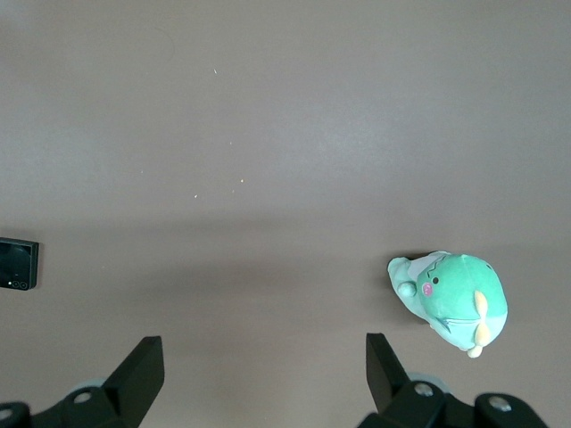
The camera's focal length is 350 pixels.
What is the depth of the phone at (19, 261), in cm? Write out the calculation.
Physical size ≈ 8.5 cm
Opposite edges: (19, 240), (19, 289)
Size in pixels = 289 - 240 = 49 px
Distance from the camera = focal length * physical size / size in pixels = 350 * 8.5 / 49 = 60.7 cm
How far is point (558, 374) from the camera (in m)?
0.590
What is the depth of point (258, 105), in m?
0.550
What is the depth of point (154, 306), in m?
0.595
